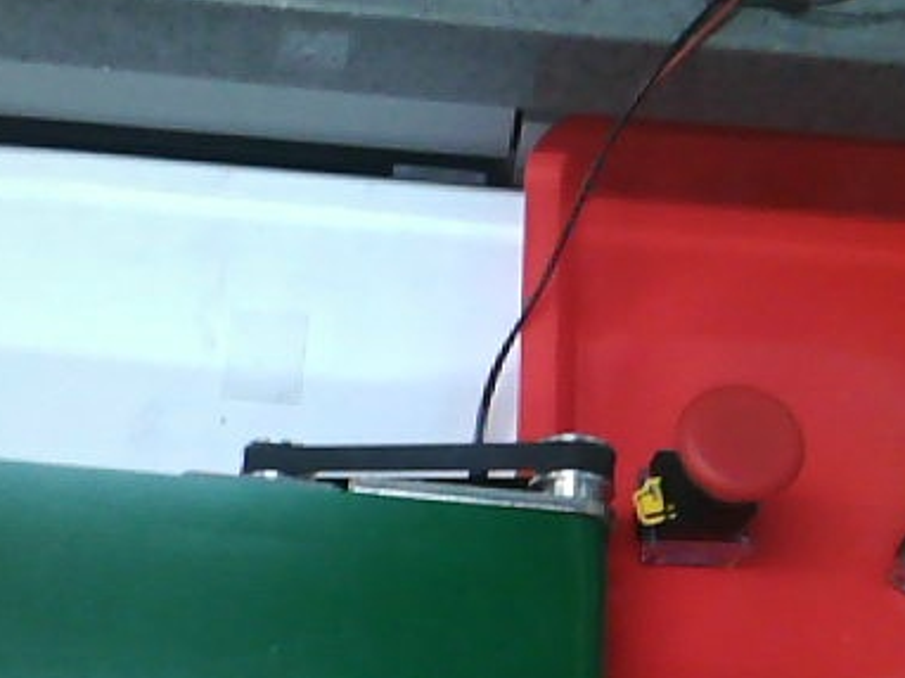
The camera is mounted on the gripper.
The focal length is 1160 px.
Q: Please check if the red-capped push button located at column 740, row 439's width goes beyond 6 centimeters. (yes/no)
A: no
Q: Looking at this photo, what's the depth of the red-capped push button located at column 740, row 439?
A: The camera is 13.6 inches from the red-capped push button located at column 740, row 439.
